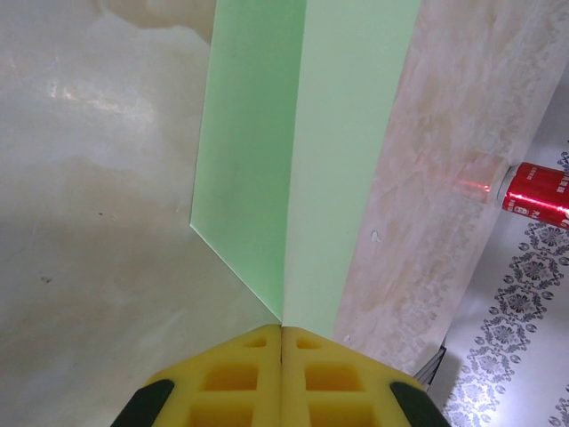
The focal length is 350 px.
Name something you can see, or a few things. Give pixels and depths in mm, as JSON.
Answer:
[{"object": "can", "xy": [535, 190], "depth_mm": 420}]

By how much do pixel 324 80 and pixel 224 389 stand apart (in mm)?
94

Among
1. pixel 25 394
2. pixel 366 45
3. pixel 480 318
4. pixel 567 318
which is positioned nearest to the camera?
pixel 25 394

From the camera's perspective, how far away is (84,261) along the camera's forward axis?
7.9 centimetres

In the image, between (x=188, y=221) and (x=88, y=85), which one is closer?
(x=88, y=85)

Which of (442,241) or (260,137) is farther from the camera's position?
(442,241)

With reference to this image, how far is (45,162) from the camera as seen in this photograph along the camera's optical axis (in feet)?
0.218

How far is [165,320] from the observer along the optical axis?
0.104 metres

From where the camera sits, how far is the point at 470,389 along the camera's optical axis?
0.611 meters

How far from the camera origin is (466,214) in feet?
1.179

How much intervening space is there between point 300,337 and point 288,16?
83mm

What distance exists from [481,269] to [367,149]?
0.558m

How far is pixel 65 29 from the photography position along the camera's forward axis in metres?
0.061

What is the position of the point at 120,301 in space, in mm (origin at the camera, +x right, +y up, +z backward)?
(-41, -22, -90)

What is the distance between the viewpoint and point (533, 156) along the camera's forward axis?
1.833ft

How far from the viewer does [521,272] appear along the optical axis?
22.23 inches

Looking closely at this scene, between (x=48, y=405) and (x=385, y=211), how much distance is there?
16.9 cm

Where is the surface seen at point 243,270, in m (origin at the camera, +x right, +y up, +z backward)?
(-0.012, -0.019, -0.119)
